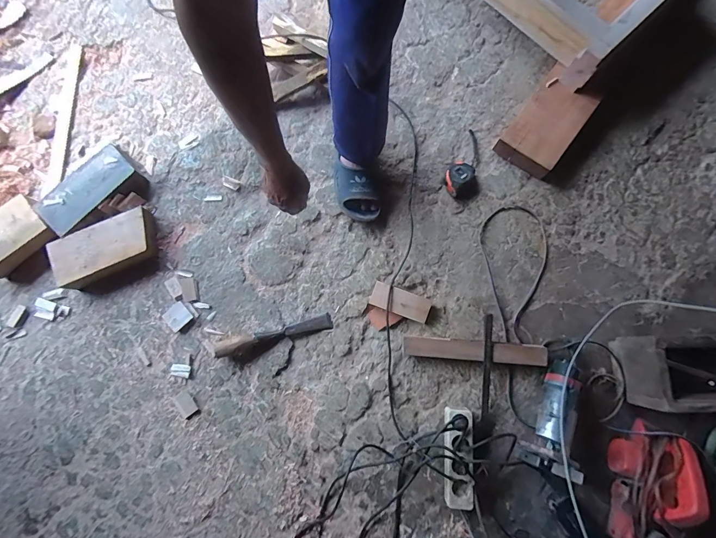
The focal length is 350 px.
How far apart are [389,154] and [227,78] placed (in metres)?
0.639

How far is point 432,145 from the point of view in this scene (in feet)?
3.167

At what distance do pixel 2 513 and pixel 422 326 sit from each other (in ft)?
3.428

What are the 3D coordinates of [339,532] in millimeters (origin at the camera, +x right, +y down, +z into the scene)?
(-41, 589, 776)

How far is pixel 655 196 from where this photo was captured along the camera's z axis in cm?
90.9

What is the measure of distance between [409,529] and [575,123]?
1062mm

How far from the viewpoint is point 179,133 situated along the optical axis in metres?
0.968

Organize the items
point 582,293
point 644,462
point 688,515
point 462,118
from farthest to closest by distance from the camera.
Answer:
point 462,118 → point 582,293 → point 644,462 → point 688,515

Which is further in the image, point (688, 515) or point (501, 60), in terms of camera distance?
point (501, 60)

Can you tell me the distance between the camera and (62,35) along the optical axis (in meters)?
1.040

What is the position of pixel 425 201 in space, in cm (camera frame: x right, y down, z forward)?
(18.2, -18.2, 93.8)

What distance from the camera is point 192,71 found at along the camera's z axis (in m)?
1.001

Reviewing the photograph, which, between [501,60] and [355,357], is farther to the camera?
[501,60]

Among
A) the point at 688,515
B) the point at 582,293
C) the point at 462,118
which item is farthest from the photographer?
the point at 462,118

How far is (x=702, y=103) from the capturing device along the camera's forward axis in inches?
37.46

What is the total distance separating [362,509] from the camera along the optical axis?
2.564 ft

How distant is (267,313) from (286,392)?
0.650 feet

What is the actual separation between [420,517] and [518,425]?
30.0 cm

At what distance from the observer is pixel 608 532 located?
75.3cm

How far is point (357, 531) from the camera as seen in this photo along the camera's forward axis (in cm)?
77.3

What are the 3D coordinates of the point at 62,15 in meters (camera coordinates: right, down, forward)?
(-0.896, -0.768, 1.052)

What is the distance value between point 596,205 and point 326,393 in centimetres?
84.0

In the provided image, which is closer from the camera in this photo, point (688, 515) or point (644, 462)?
point (688, 515)
